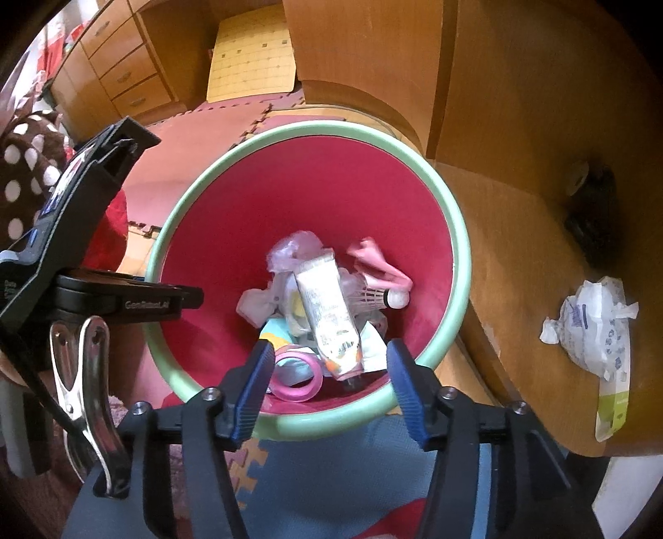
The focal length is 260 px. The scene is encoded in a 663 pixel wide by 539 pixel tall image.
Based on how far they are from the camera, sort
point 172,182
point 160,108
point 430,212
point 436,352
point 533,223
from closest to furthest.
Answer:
point 436,352, point 430,212, point 533,223, point 172,182, point 160,108

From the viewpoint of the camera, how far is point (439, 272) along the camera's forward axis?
0.185m

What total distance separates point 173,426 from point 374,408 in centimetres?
9.2

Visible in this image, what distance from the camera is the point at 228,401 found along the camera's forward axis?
2.99 inches

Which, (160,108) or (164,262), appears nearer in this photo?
(164,262)

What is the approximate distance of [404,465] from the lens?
0.932 ft

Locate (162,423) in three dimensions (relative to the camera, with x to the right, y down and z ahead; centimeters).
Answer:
(-5.9, 5.0, 6.3)

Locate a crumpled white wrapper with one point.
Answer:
[592,327]

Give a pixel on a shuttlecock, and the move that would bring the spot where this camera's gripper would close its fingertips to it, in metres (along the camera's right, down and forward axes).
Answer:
(385, 297), offset (0.051, -0.019, 0.113)

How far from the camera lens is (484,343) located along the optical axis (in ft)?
0.820

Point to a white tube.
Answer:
[332,314]

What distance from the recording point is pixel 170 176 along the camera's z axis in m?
0.621

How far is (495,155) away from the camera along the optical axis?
0.958 feet

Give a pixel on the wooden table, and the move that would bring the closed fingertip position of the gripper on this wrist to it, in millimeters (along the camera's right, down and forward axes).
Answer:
(518, 249), offset (253, -76, 148)

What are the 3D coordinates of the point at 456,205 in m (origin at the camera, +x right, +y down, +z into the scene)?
(0.088, -0.052, 0.160)

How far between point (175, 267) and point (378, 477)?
37.2 cm

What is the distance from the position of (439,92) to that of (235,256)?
0.348m

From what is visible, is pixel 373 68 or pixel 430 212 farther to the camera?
pixel 373 68

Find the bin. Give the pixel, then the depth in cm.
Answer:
[460, 257], 14.6 cm

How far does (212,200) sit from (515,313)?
36.0 centimetres

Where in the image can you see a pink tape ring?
(296,375)

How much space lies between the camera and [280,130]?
0.208 metres

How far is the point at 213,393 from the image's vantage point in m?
0.077
